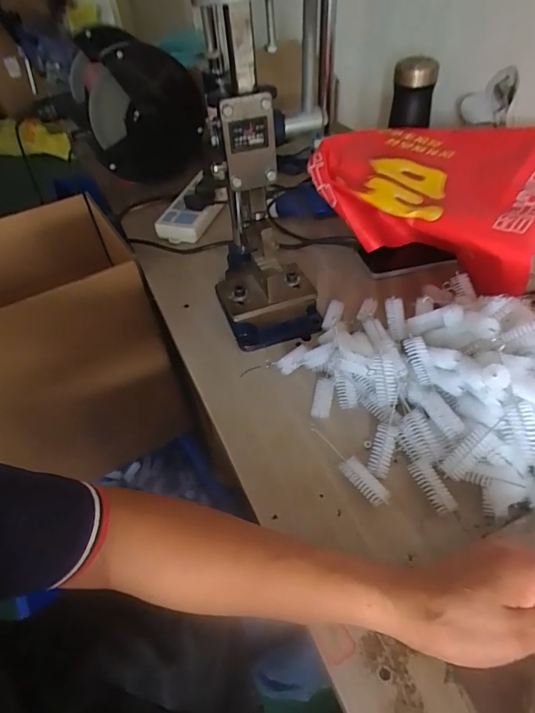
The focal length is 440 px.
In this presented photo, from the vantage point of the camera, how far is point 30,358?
27.69 inches

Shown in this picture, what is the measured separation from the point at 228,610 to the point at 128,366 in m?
0.513

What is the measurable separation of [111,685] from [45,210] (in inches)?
30.98

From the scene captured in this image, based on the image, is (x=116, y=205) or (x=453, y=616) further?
(x=116, y=205)

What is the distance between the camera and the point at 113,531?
350mm

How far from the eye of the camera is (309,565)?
32.9cm

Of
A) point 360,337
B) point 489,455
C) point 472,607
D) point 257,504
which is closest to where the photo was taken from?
point 472,607

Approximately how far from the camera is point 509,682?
0.309 metres

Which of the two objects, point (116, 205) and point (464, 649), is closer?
point (464, 649)

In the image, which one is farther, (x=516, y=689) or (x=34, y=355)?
(x=34, y=355)

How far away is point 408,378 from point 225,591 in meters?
0.262

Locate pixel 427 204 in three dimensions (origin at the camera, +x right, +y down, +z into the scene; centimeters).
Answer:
(21.6, -20.6, 60.0)

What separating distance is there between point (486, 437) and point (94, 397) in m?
0.634

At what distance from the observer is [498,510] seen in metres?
0.389

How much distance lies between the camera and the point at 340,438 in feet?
1.526

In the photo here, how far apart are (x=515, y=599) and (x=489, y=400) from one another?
16.2cm

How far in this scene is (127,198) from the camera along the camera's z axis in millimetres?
890

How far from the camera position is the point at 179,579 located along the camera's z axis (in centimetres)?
34.5

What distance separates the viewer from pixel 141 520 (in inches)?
13.97

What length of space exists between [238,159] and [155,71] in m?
0.523

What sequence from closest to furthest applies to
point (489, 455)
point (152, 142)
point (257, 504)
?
point (489, 455)
point (257, 504)
point (152, 142)

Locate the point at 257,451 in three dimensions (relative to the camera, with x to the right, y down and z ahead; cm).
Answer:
(-1.1, 10.2, 47.6)

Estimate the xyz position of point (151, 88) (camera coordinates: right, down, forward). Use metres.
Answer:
(-0.216, -0.500, 0.828)
